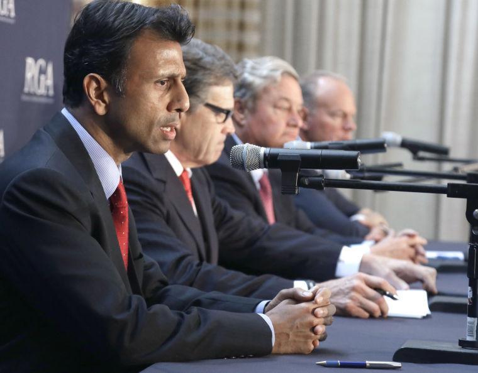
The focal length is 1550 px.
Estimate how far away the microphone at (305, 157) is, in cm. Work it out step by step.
Edge pixels: (229, 157), (360, 157)
Physical size across the view ≈ 27.6 cm
Size in the image = 360 − 229 = 131 px
Depth = focal length × physical size / size in the image = 1550 × 27.6 / 131 = 326.6 cm
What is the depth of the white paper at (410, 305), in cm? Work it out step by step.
Edge pixels: (386, 302), (428, 303)
Physical size across the view ≈ 12.9 cm
Size in the image = √((428 − 386)² + (303 − 302)²) = 42 px
Depth = focal length × physical size / size in the image = 1550 × 12.9 / 42 = 476.1 cm
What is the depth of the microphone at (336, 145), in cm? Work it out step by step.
Edge pixels: (284, 148), (386, 146)
Physical size across the view ≈ 32.3 cm
Size in the image = √((386 − 284)² + (148 − 146)²) = 102 px
Depth = focal length × physical size / size in the image = 1550 × 32.3 / 102 = 490.8 cm
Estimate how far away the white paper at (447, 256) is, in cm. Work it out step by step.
Edge pixels: (425, 254), (464, 256)
Physical size across the view ≈ 17.8 cm
Size in the image = √((464 − 425)² + (256 − 254)²) = 39 px
Depth = focal length × physical size / size in the image = 1550 × 17.8 / 39 = 707.4 cm
